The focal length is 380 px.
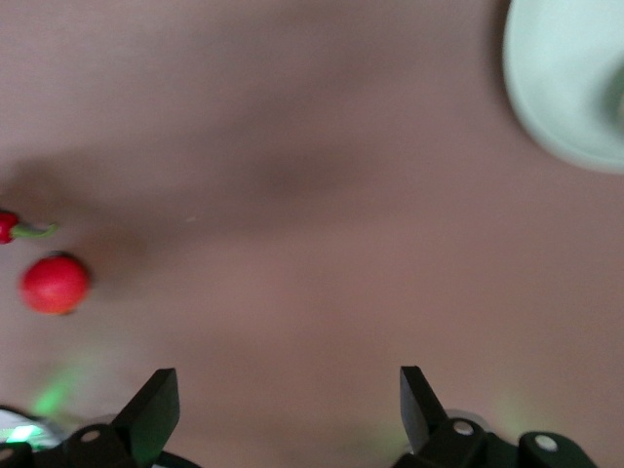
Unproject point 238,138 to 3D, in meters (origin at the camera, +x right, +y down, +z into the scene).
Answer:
(-0.074, -0.094, 0.366)

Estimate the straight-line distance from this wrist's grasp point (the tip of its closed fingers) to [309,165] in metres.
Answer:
0.241

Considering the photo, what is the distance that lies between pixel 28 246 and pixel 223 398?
1.292 feet

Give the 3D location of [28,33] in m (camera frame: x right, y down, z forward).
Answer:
(-0.262, -0.185, 0.344)

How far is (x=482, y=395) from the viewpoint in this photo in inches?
20.70

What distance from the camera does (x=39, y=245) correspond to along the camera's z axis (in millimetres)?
520

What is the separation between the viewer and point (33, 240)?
1.696ft

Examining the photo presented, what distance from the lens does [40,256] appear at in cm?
53.6

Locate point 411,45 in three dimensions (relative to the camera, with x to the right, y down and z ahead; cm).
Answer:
(7.5, -14.7, 29.0)

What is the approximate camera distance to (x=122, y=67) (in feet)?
1.134

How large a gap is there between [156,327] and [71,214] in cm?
21.0

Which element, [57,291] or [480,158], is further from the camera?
[57,291]

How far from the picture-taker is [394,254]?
0.412 m

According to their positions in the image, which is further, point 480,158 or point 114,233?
point 114,233

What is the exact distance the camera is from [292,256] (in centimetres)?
44.1

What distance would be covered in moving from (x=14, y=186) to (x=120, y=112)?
209mm

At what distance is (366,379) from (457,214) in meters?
0.306

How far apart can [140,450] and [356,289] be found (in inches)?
13.82

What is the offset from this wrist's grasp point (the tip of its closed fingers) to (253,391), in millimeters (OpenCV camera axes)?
(-93, 205, 475)

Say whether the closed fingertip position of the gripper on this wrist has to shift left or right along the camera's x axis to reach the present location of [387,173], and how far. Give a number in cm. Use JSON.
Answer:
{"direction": "right", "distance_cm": 8.0}

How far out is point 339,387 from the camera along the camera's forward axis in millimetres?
581

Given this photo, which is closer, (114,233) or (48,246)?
(114,233)

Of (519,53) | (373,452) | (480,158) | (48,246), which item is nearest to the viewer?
(519,53)

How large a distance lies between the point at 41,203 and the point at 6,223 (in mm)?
45

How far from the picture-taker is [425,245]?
1.299 ft

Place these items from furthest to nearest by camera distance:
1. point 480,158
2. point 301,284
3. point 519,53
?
point 301,284
point 480,158
point 519,53

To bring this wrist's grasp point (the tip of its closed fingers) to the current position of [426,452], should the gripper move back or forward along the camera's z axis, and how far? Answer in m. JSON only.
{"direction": "back", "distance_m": 0.073}
